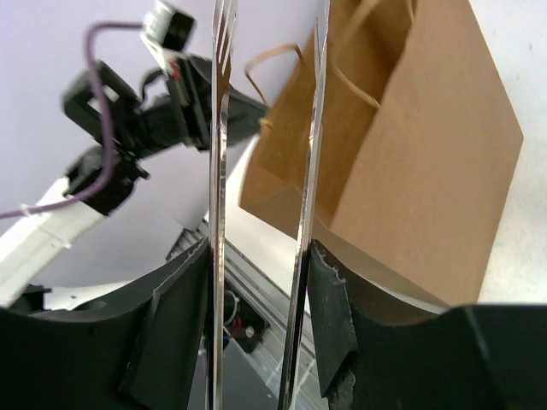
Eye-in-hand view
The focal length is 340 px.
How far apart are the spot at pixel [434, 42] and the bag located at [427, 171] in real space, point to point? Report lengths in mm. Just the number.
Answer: 102
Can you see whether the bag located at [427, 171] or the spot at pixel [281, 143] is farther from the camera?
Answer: spot at pixel [281, 143]
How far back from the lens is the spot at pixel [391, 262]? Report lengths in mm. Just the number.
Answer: 253
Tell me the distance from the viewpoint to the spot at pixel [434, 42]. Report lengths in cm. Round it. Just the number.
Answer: 26
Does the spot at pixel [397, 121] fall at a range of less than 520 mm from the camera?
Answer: yes
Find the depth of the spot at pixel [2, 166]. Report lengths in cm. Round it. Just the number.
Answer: 61
